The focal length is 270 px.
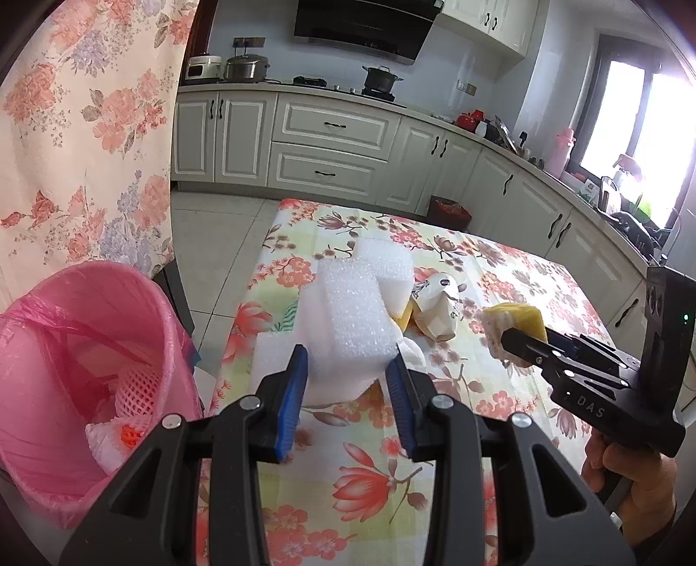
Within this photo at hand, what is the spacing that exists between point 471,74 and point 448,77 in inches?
8.74

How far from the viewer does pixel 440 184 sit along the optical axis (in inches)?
64.48

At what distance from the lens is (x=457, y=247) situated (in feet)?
1.622

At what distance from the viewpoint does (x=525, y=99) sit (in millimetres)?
1196

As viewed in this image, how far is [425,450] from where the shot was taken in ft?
0.208

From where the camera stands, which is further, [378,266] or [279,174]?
[279,174]

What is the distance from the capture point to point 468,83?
60.10 inches

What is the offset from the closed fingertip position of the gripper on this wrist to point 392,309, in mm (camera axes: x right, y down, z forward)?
(46, -13, 130)

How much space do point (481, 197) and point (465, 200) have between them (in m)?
0.194

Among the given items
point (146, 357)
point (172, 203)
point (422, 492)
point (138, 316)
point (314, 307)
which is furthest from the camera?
point (172, 203)

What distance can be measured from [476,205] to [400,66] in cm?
119.6

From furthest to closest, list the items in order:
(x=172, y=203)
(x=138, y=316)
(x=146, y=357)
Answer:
(x=172, y=203)
(x=146, y=357)
(x=138, y=316)

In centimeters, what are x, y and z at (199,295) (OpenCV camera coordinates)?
(-62.4, 3.8, 102.2)

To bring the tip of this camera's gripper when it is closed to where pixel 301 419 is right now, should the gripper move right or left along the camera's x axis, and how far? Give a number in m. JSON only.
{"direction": "left", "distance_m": 0.038}

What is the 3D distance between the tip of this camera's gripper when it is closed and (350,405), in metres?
0.125

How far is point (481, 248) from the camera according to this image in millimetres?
523

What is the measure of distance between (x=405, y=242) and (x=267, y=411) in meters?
0.418

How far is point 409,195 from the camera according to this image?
66.86 inches

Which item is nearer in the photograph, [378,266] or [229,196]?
[378,266]

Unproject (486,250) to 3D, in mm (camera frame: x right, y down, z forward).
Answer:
(304, -79, 522)

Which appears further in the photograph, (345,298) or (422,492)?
(422,492)

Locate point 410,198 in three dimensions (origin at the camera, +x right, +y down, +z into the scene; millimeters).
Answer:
(436, -596, 1708)

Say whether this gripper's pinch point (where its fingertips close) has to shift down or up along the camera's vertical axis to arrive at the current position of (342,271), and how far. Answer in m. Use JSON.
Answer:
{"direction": "up", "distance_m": 0.043}

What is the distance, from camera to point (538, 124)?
4.345ft

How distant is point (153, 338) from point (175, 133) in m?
1.746

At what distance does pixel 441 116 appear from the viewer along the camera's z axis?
169.7 centimetres

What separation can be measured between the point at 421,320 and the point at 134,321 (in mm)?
333
